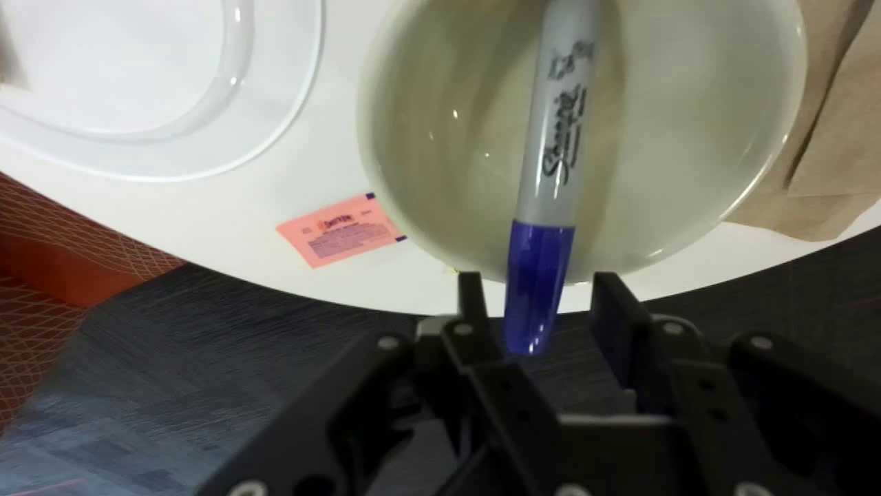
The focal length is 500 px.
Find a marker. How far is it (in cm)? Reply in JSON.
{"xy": [542, 231], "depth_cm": 17.6}
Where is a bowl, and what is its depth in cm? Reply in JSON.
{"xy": [702, 59], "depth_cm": 17.0}
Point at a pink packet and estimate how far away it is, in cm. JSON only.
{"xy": [347, 229], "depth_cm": 27.0}
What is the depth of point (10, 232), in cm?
64.1
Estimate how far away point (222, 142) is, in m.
0.23
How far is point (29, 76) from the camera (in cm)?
20.8
